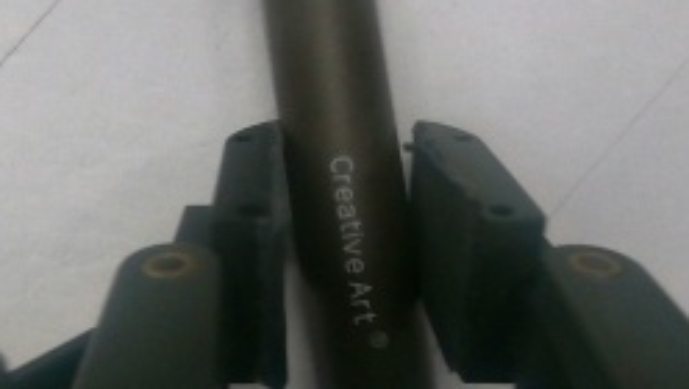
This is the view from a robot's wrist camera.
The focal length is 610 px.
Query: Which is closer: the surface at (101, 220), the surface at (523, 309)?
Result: surface at (523, 309)
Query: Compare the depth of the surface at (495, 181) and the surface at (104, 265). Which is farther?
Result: surface at (104, 265)
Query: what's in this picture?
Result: a dark, rod-like object with white lettering sits between two black gripper fingers over a pale surface.
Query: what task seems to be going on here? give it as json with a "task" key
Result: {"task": "gripping or lining up to grip a dark rod-shaped object"}
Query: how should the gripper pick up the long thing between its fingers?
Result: close the fingers evenly on both of its long sides and hold it firmly so it doesn't roll or slip.
